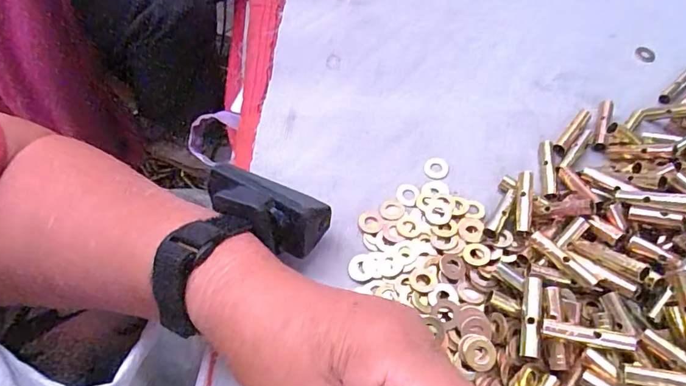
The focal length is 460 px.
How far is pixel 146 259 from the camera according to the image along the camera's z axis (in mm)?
230

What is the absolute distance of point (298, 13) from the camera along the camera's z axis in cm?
38.5

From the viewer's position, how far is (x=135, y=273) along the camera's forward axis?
0.231m

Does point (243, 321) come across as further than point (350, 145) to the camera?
No

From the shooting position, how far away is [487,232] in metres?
0.279

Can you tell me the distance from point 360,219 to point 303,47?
5.96 inches

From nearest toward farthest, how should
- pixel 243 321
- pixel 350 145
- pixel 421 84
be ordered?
pixel 243 321
pixel 350 145
pixel 421 84

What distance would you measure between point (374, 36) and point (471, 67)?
80 millimetres

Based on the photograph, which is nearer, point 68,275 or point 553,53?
point 68,275

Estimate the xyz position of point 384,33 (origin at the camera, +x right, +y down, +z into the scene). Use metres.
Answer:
(0.034, -0.123, 0.367)

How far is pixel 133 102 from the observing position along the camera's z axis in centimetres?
81.9

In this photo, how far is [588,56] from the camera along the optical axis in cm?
37.5

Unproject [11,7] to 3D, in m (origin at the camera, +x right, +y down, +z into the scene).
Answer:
(-0.482, -0.268, 0.727)

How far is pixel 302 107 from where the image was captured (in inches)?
13.20

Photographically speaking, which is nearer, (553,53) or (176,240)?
(176,240)

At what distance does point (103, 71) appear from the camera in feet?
2.565

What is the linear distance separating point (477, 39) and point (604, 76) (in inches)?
4.19

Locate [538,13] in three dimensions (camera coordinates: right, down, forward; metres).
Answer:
(0.167, -0.151, 0.393)

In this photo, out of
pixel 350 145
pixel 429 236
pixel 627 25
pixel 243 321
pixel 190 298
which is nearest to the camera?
pixel 243 321

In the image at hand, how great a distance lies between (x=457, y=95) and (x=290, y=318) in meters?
0.229

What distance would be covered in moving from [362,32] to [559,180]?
18.5 cm

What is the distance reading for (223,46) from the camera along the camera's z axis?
763 millimetres

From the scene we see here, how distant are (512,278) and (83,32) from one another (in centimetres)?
75.1
